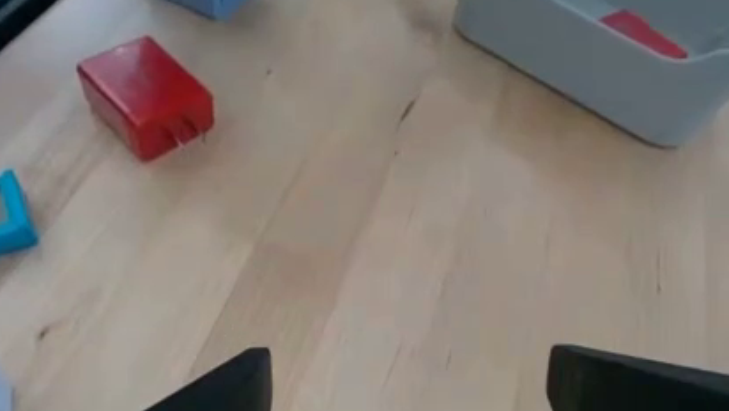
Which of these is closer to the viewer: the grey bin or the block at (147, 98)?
The block.
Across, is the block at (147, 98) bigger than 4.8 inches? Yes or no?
No.
